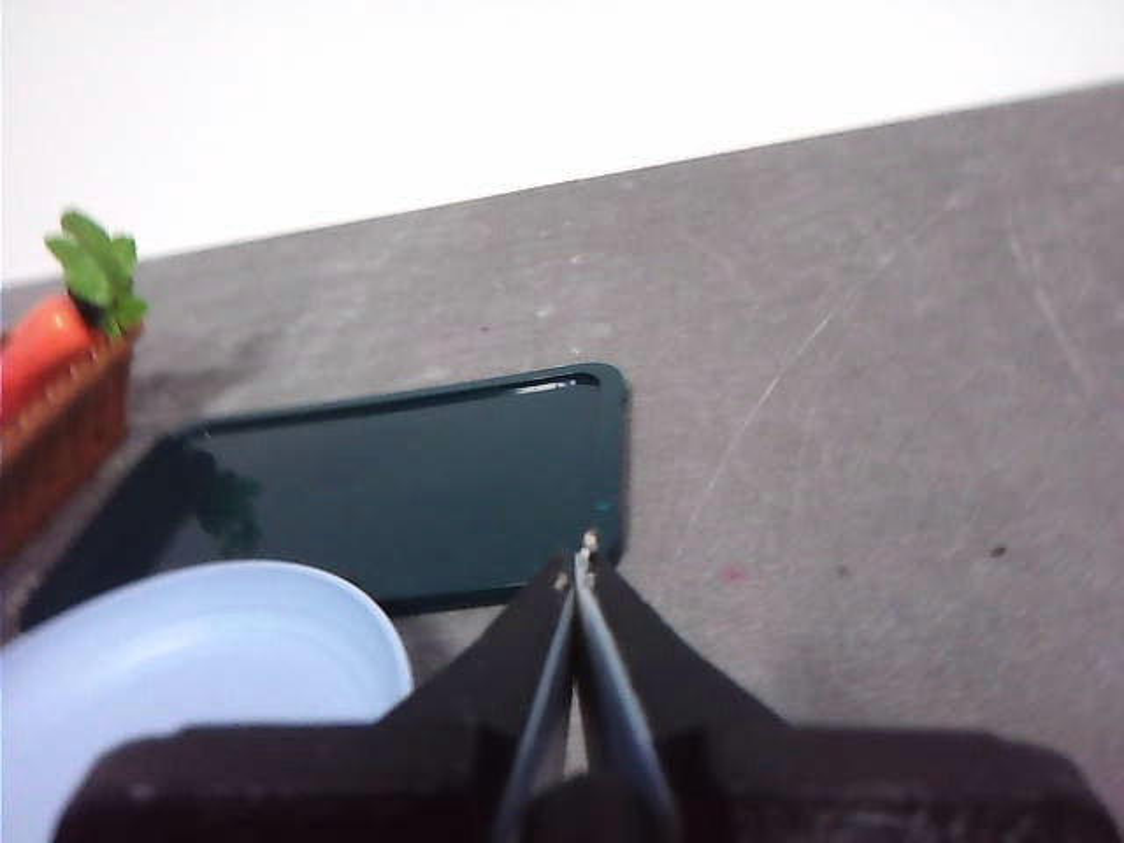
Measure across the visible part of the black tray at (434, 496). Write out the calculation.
Physical size ≈ 27.1 cm
Edges: (66, 553), (620, 471)
Apparent size = sqrt((620 - 66)^2 + (553 - 471)^2) = 560 px
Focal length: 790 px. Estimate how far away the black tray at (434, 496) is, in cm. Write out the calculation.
Depth = focal length * physical size / apparent size = 790 * 27.1 / 560 = 38.2 cm
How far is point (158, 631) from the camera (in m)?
0.31
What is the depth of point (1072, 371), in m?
0.35
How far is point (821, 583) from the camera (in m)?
0.28
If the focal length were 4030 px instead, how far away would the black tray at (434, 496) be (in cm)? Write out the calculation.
Depth = focal length * physical size / apparent size = 4030 * 27.1 / 560 = 195.0 cm
